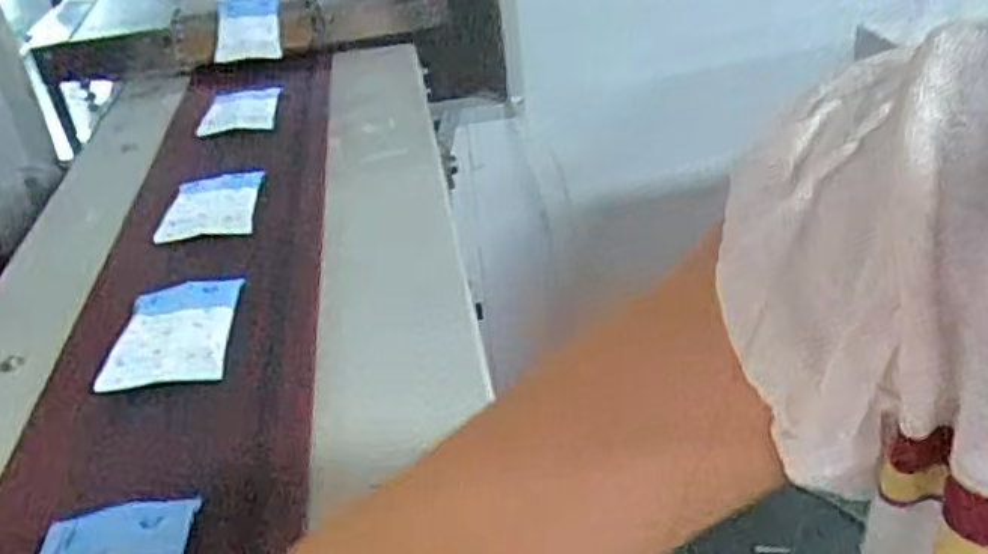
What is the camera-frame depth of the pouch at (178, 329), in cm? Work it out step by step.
Edge pixels: (93, 391), (244, 279)
Real span parallel to the image plane ≈ 14.6 cm
Span in pixels = sqrt((244 - 93)^2 + (391 - 279)^2) = 188 px
Focal length ≈ 870 px
Depth = focal length * real span / span in pixels = 870 * 14.6 / 188 = 67.6 cm
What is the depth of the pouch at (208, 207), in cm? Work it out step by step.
Edge pixels: (152, 241), (264, 172)
Real span parallel to the image plane ≈ 12.9 cm
Span in pixels = sqrt((264 - 152)^2 + (241 - 172)^2) = 132 px
Depth = focal length * real span / span in pixels = 870 * 12.9 / 132 = 85.0 cm
